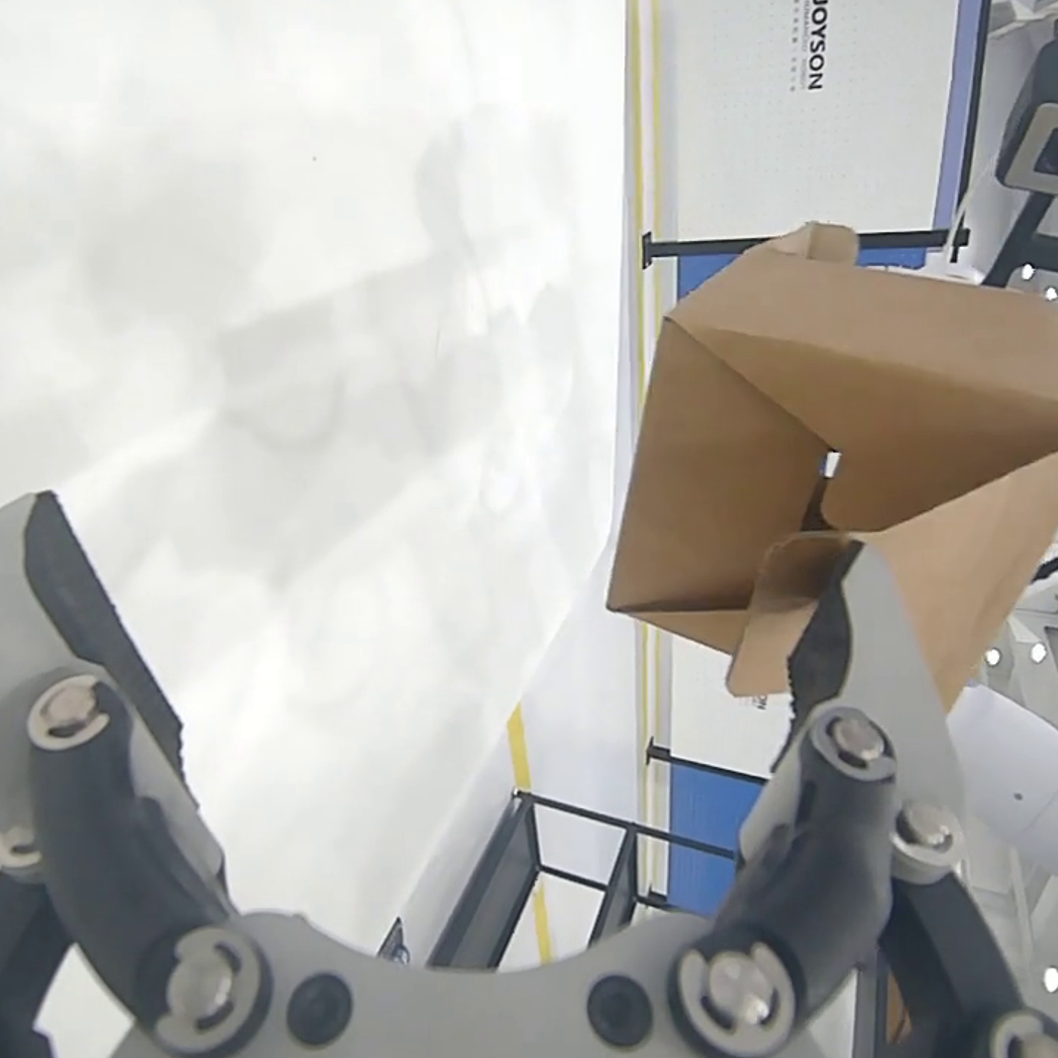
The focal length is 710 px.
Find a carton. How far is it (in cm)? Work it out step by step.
Pixel: (955, 407)
Opposite edges: (643, 410), (1047, 550)
Size in the image = √((1047 − 643)² + (550 − 410)²) = 428 px
Actual size ≈ 8.3 cm
Depth = focal length × actual size / size in the image = 710 × 8.3 / 428 = 13.8 cm
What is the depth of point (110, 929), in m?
0.06
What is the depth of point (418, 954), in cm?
179.1
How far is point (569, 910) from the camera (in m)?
2.85
